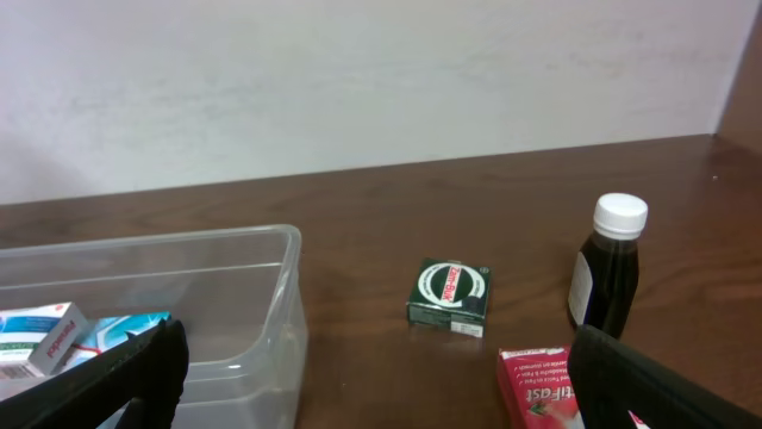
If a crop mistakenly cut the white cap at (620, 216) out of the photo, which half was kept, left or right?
left
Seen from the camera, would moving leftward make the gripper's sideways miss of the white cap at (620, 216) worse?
yes
